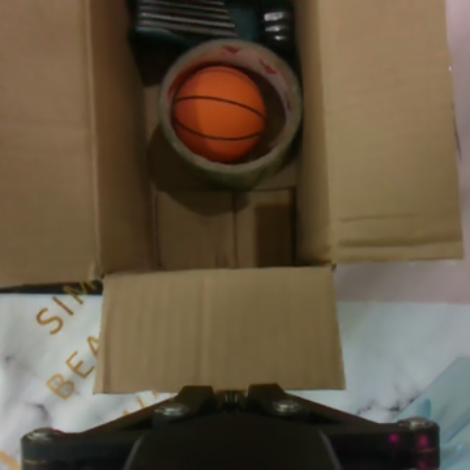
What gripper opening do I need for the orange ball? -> roughly 5.8 cm
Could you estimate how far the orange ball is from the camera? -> roughly 35.6 cm
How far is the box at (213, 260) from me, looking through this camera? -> roughly 40.2 cm
